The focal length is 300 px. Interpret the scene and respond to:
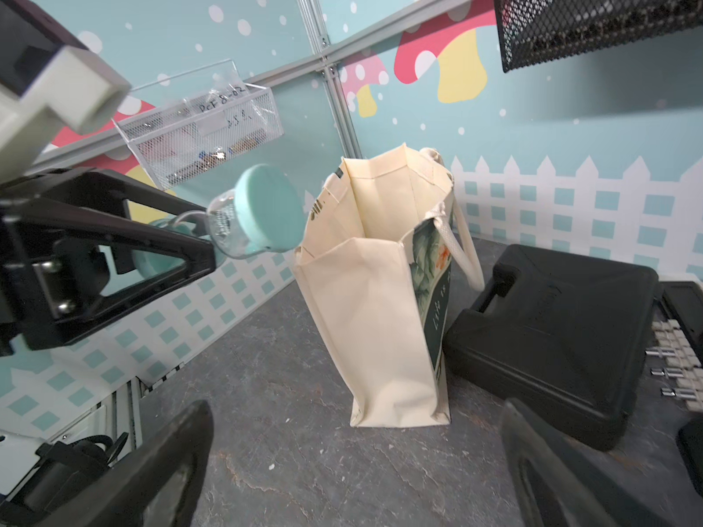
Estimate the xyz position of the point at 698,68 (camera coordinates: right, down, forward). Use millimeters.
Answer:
(411, -215, 332)

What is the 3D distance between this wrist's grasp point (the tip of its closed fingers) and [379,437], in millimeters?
339

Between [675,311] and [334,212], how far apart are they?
18.36 inches

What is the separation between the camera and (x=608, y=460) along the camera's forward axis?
0.30 m

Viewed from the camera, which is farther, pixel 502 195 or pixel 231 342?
pixel 231 342

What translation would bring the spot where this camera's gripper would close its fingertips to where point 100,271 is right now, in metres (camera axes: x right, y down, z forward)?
(-0.139, -0.044, 0.067)

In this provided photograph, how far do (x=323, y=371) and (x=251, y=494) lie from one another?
0.18 metres

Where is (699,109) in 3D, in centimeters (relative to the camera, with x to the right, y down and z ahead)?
(42.9, -17.6, 34.8)

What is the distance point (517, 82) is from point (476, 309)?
0.36 metres

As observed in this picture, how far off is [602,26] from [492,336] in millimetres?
311

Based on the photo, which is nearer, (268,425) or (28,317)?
(28,317)

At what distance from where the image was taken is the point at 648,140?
15.58 inches

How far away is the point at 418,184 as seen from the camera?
44.8cm

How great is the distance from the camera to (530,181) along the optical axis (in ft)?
1.79

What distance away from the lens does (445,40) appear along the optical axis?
1.734 ft

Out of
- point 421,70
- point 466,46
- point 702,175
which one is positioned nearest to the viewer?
point 702,175

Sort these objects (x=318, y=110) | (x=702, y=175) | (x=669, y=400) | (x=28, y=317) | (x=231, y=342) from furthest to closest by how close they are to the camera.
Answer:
(x=318, y=110), (x=231, y=342), (x=702, y=175), (x=669, y=400), (x=28, y=317)

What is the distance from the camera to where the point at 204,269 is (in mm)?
170

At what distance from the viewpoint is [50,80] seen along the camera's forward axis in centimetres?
12.8

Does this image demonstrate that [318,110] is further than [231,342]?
Yes

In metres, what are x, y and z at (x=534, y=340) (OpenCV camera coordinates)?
(0.220, 0.085, 0.352)

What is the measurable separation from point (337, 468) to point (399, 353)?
0.17m

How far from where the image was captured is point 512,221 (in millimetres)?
617

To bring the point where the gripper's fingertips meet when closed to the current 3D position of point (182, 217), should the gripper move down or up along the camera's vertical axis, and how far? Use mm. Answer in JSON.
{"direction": "up", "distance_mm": 74}

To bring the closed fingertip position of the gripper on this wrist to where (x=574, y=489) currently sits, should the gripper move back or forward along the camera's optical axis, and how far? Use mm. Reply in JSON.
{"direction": "back", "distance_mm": 32}

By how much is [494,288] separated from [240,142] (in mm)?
510

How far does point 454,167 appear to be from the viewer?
657mm
